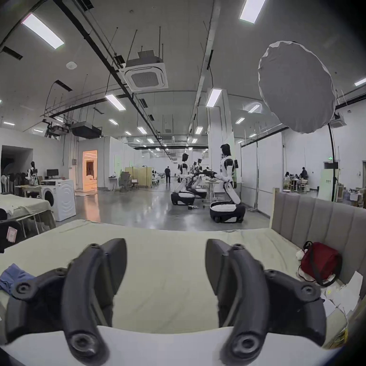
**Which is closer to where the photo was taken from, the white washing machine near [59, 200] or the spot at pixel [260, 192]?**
white washing machine near [59, 200]

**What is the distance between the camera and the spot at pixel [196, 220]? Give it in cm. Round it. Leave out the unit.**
275

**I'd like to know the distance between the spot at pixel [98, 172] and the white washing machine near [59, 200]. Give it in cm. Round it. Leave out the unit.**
512

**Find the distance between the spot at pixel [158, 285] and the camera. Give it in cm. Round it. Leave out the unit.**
47

